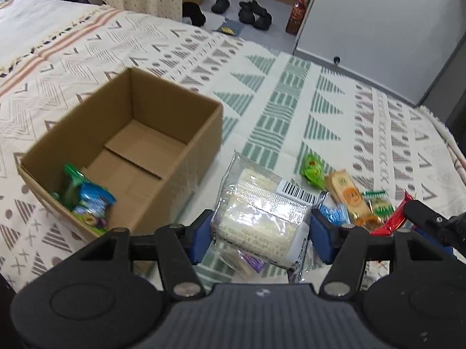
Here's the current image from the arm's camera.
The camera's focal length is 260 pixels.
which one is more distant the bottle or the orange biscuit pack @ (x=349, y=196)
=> the bottle
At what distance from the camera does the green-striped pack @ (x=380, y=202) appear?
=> around 13.9 inches
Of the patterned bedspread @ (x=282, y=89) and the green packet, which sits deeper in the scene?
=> the patterned bedspread
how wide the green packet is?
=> around 1.4 inches
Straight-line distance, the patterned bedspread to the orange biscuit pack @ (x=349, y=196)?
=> around 10.4 inches
